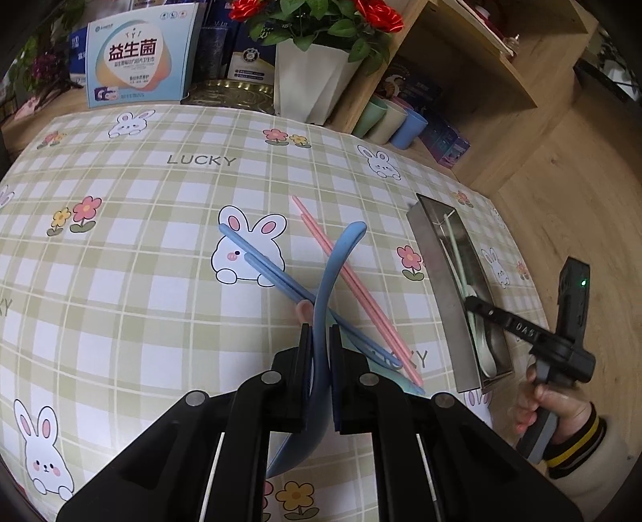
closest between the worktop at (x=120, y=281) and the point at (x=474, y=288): worktop at (x=120, y=281)
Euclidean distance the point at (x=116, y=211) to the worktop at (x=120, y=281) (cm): 8.9
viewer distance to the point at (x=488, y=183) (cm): 58.5
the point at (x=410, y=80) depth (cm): 55.4
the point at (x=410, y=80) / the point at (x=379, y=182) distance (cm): 48.6
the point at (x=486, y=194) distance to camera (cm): 62.5
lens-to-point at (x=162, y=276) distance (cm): 18.7
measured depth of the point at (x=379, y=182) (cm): 39.0
